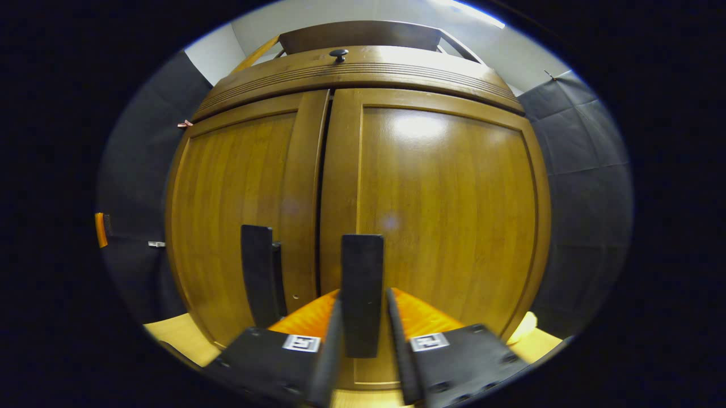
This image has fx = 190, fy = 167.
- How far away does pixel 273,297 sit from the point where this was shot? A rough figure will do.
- 11 centimeters
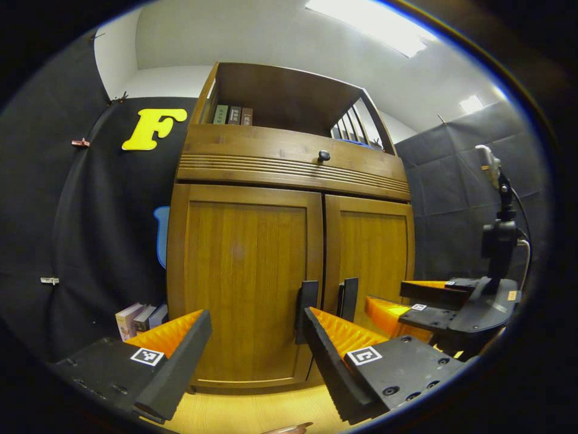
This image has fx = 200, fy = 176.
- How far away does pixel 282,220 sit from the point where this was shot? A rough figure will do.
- 35 centimeters
